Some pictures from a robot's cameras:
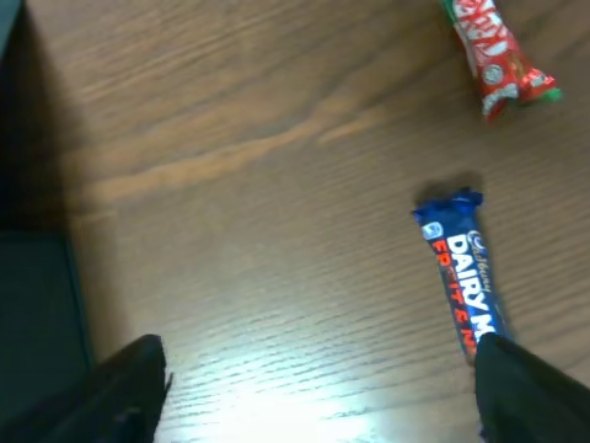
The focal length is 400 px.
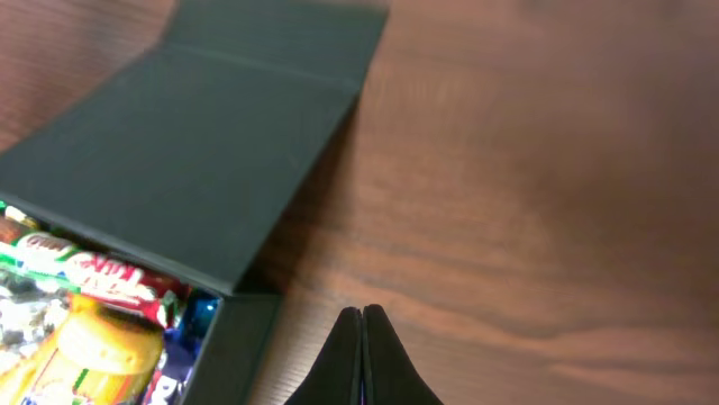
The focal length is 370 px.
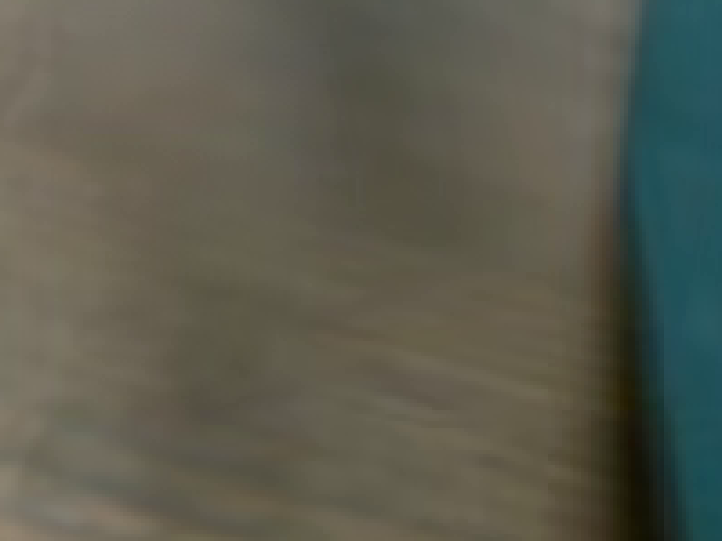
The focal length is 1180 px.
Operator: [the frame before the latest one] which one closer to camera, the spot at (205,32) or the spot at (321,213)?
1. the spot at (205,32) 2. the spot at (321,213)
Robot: 2
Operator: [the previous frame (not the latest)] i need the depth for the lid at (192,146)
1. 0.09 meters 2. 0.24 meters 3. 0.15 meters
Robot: 2
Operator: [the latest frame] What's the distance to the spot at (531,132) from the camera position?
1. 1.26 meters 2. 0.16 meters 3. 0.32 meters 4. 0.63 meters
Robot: 3
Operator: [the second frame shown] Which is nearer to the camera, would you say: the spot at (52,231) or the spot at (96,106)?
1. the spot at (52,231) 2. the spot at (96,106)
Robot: 1
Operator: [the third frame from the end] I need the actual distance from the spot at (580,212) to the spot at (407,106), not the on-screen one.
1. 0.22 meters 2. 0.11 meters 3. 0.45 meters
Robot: 2
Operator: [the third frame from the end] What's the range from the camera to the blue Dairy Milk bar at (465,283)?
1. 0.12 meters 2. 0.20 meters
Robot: 2
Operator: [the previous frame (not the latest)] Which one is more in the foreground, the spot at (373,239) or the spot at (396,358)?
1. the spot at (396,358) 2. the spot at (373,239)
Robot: 1
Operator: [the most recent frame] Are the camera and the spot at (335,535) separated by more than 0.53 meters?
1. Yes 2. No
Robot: 2
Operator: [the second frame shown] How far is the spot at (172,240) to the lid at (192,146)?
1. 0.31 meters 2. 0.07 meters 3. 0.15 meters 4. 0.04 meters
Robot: 2
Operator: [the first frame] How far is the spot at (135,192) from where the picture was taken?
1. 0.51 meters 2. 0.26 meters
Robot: 2
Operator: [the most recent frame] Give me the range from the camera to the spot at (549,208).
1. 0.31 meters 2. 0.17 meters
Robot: 1
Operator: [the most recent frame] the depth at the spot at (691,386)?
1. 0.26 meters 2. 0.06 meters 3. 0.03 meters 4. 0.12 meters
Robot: 1
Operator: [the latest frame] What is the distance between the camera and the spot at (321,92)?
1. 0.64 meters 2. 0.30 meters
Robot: 2
